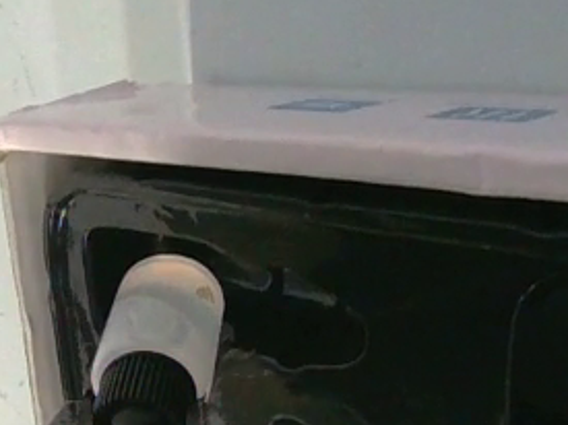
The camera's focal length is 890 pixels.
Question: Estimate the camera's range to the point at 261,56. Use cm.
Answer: That's 20.7 centimeters.

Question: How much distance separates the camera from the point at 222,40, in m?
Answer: I'd say 0.212 meters.

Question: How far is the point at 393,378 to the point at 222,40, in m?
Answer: Roughly 0.102 meters in a straight line.

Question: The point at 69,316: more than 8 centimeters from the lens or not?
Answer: Yes.

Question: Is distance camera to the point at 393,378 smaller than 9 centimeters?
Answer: No.

